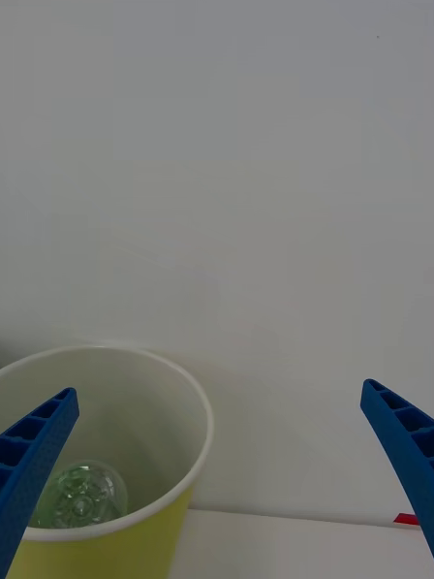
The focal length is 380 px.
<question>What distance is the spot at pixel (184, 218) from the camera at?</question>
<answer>34.7 cm</answer>
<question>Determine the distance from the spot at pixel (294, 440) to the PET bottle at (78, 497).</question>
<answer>25.3 cm</answer>
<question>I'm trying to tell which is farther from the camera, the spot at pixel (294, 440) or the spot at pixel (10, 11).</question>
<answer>the spot at pixel (294, 440)</answer>
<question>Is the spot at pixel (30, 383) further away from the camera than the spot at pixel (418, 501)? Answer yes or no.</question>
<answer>yes</answer>
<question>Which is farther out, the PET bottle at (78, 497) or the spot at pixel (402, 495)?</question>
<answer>the spot at pixel (402, 495)</answer>
